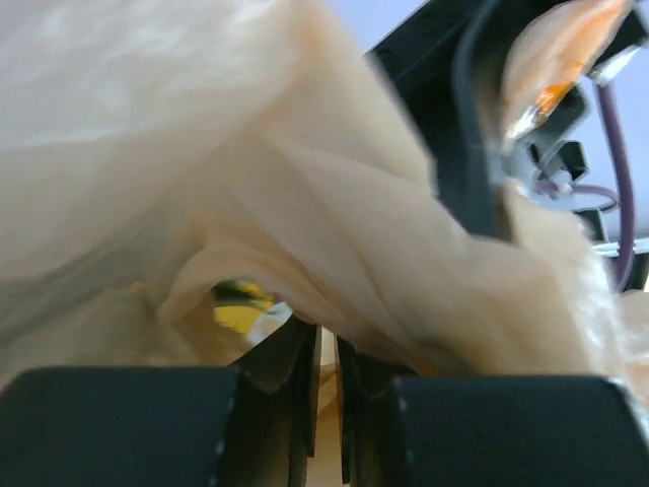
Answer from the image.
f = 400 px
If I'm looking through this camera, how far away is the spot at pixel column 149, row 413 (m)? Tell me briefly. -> About 0.034 meters from the camera.
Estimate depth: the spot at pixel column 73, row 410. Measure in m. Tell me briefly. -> The depth is 0.034 meters.
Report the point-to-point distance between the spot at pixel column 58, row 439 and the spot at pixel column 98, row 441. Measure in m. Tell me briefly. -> My estimate is 0.004 meters.
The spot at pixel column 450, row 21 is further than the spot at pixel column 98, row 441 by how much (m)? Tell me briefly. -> It's 0.091 meters deeper.
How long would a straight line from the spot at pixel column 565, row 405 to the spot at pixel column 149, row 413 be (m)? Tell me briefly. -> approx 0.035 meters
